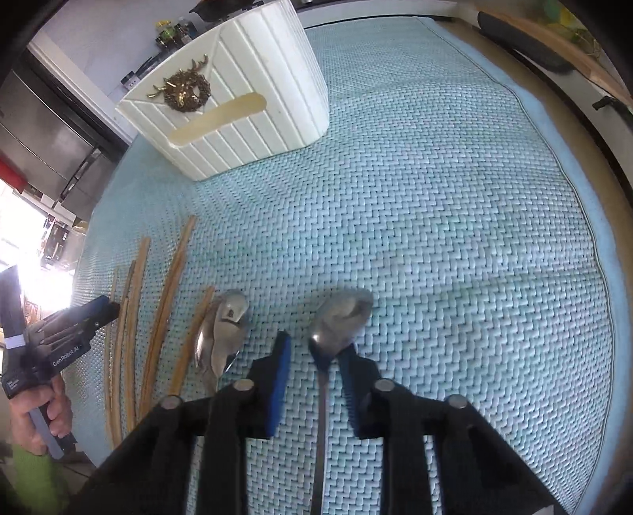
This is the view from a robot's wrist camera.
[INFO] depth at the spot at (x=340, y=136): 18 cm
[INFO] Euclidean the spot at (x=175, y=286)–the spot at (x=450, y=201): 21 cm
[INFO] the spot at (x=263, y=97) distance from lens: 14 cm
